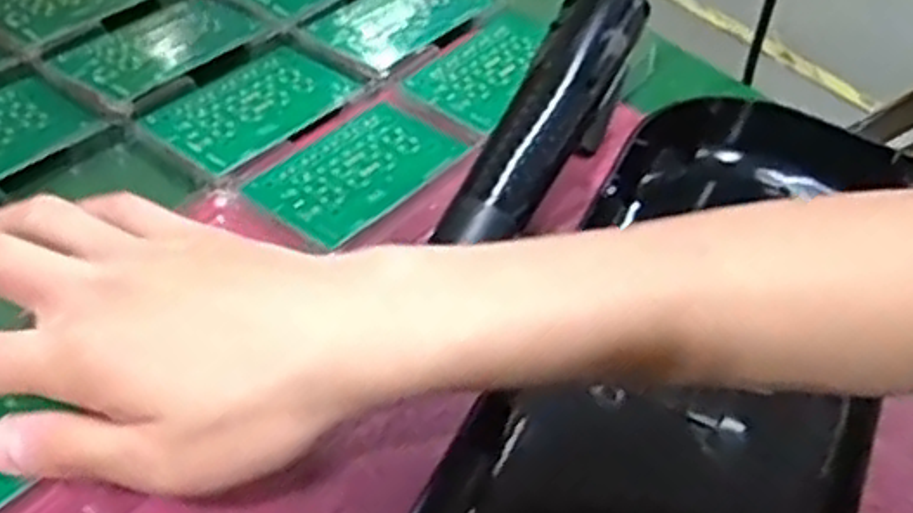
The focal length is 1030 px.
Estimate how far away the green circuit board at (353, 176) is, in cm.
49.7
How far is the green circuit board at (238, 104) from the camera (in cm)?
52.2
